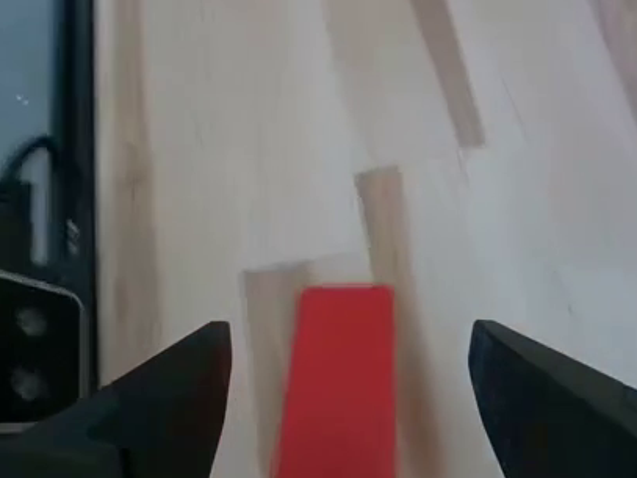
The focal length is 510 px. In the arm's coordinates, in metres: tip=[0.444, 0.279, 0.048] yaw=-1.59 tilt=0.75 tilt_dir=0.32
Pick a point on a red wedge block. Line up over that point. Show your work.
Red wedge block: pixel (337, 387)
Going straight down, the gripper lands at: (376, 364)
Gap right in the image ≈ -0.011 m
Gap up in the image ≈ -0.006 m
Image right, in the arm's axes = (cos(yaw), sin(yaw)) = (cos(-1.59), sin(-1.59)) = (-0.019, -1.000)
Image up, in the arm's axes = (-sin(yaw), cos(yaw)) = (1.000, -0.019)
Move = gap right · image right + gap up · image up = -0.011 · (-0.019, -1.000) + (-0.006) · (1.000, -0.019) = (-0.006, 0.011) m
Target = tip + move = (0.444, 0.279) + (-0.006, 0.011) = (0.438, 0.290) m
Length of the move = √((-0.006)² + 0.011²) = 0.013 m
Already lined up (within 0.02 m)? 0.013 < 0.02, so yes
